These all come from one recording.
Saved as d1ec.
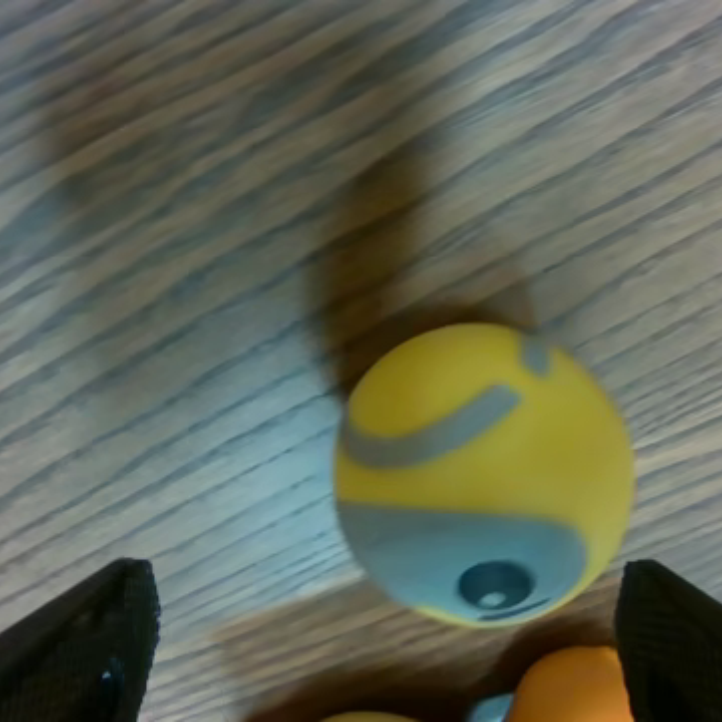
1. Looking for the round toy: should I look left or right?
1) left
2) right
2) right
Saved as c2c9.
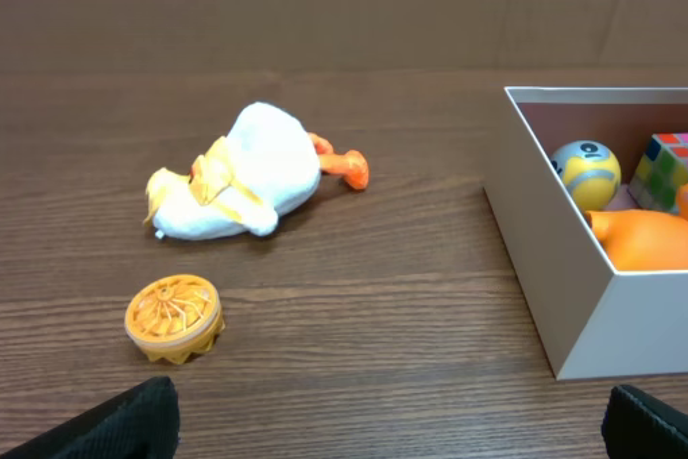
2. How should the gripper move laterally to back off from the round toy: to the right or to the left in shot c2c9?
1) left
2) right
1) left
